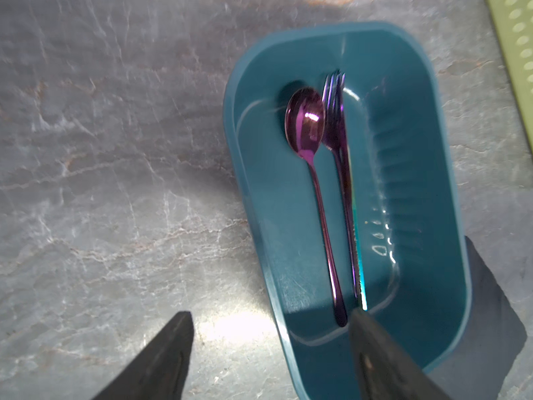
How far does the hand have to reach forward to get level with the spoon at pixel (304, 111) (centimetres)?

13.0 centimetres

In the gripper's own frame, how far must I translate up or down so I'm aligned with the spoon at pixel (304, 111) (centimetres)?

Up 6.3 centimetres

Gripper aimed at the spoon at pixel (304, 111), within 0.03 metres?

No

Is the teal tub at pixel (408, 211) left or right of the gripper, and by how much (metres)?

Right 0.140 metres

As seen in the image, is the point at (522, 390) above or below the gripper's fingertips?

Below

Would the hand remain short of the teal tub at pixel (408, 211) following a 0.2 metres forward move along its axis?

No

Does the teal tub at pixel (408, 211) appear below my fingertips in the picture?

No

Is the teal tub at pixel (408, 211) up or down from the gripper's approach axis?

Down

